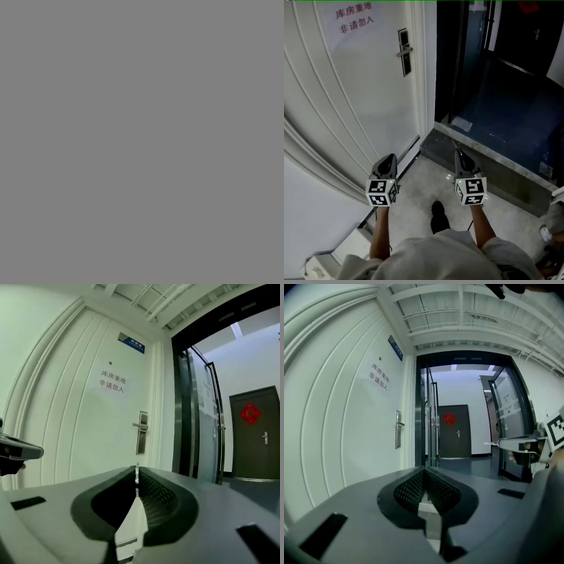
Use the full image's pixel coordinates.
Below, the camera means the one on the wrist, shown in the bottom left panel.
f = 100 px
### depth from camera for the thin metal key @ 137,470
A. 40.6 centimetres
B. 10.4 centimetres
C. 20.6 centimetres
B. 10.4 centimetres

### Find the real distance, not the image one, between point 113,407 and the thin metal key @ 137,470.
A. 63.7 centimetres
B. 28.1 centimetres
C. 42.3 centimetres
A. 63.7 centimetres

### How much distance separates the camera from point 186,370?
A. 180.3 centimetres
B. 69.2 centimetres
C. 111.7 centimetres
C. 111.7 centimetres

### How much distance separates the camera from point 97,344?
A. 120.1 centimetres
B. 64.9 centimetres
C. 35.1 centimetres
B. 64.9 centimetres

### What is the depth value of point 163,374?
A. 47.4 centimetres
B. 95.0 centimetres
B. 95.0 centimetres

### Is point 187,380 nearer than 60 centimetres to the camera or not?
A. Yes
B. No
B. No

